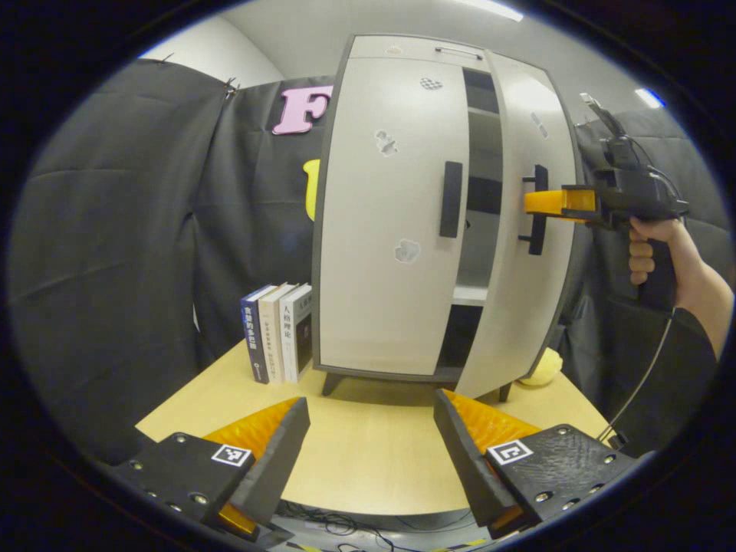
**Compute the depth of pixel 284,436 in camera coordinates. Answer in cm. A rough figure will do.**
9

**Calculate the distance from pixel 257,151 to pixel 347,395. Answer in cm. A rough figure will do.**
111

**Is pixel 420,461 nearer the camera than pixel 392,419, or is it the reverse?**
pixel 420,461

**Camera-to-pixel 249,380 range? Answer in cm. A rough figure will do.**
60

**Determine whether pixel 347,395 or pixel 257,151 is closer to the camera.**
pixel 347,395

**What distance separates pixel 372,225 from the camera? Answer in cm. A rough figure will do.**
44

